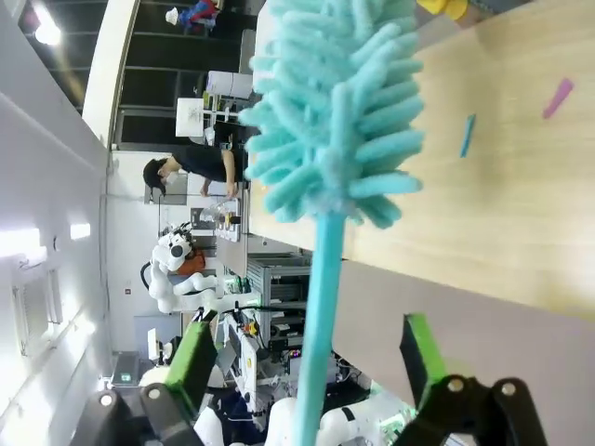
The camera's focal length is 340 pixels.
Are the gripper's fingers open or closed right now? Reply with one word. Open
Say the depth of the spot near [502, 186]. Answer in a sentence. From where the picture was taken, the spot near [502, 186] is about 190mm away.
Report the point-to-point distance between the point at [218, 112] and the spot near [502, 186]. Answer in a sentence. The spot near [502, 186] lies at a distance from the point at [218, 112] of about 4617mm.
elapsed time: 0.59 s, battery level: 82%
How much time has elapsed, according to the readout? The elapsed time is 0.59 s.
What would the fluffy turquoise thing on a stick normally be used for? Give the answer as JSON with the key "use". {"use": "dusting and cleaning surfaces"}
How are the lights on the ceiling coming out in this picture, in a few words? Very bright and overexposed
